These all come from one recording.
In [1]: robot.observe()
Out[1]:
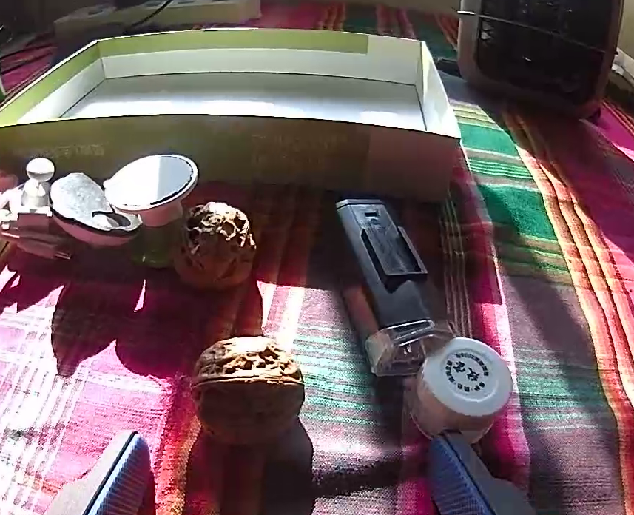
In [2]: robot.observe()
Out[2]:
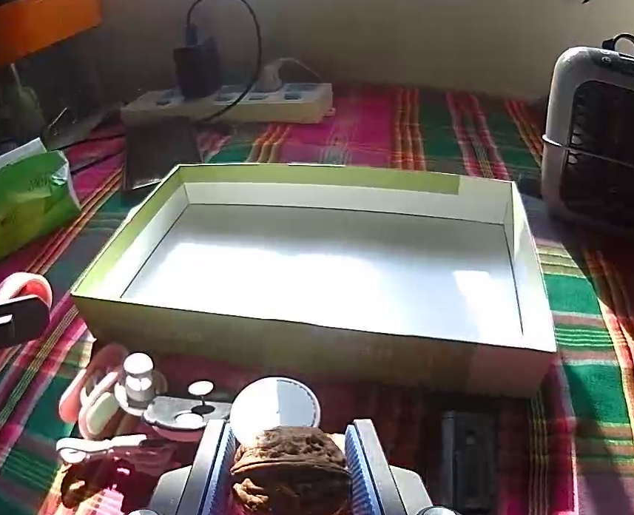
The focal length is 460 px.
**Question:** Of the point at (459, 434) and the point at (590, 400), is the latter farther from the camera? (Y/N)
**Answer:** Y.

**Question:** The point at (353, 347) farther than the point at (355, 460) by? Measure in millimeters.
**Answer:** Something like 96 mm.

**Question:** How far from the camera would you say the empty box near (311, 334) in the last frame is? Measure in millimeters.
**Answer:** I'd say 195 mm.

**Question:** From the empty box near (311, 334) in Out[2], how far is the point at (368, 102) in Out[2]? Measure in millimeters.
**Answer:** About 402 mm apart.

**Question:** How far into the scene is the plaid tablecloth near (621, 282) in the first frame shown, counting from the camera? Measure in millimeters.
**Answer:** 176 mm.

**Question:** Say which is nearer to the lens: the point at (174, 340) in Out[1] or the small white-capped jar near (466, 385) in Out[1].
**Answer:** The small white-capped jar near (466, 385) in Out[1] is nearer.

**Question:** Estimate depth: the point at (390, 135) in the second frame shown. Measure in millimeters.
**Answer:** Close to 442 mm.

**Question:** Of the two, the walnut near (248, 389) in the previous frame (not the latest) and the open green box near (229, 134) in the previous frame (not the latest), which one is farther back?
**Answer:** The open green box is further.

